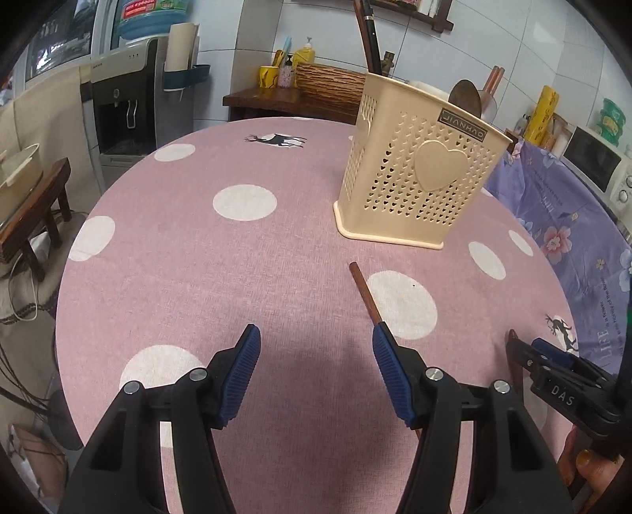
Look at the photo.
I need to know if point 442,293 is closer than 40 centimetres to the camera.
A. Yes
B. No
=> A
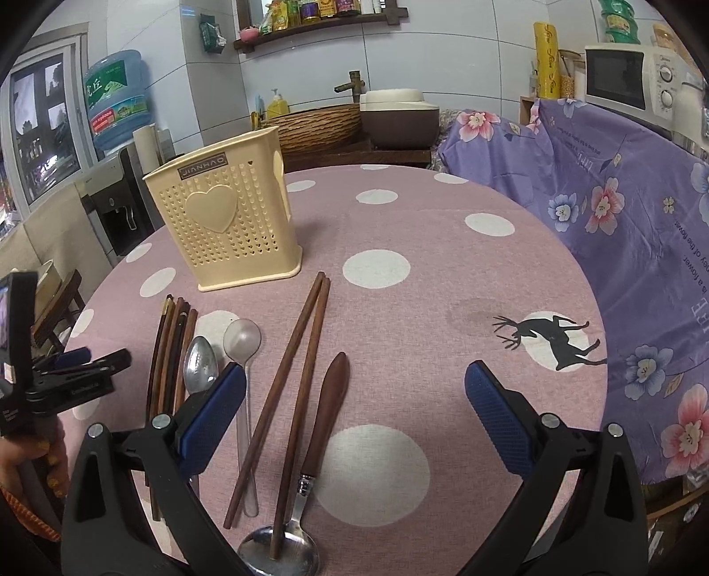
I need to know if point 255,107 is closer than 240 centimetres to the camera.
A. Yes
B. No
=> A
